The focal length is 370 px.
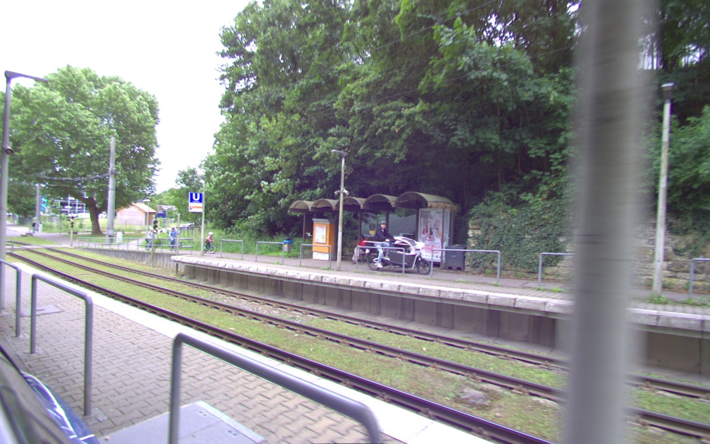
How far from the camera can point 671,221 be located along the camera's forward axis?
923 cm

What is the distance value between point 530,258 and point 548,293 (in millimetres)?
2418

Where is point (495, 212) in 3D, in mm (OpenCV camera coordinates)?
(4954, -271, 12509)

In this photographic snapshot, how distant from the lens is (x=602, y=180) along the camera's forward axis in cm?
999

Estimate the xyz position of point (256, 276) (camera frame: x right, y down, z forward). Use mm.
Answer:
(-3638, 2116, 14406)

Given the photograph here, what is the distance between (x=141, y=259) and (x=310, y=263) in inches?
542

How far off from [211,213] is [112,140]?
2275 cm

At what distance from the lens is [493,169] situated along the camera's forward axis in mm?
15576

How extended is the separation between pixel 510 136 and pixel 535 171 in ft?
10.0

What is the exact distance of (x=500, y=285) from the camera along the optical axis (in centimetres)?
977

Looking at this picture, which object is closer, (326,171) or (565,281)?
(565,281)

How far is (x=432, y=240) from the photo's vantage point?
1422cm

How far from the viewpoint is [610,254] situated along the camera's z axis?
9.94 m

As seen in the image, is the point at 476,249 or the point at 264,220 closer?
the point at 476,249

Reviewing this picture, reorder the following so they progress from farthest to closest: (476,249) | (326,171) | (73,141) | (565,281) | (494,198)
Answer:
(73,141) → (326,171) → (494,198) → (476,249) → (565,281)

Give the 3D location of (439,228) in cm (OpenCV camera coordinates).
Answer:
(343, 30, 1407)

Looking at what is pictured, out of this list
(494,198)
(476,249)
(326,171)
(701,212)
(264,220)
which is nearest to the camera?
(701,212)

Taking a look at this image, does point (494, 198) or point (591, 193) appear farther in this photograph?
point (494, 198)

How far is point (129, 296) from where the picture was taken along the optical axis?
48.7 ft

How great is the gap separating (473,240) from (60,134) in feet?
173

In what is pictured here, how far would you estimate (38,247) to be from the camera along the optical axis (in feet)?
133

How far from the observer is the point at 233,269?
15.5 meters

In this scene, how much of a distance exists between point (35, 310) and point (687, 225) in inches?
570
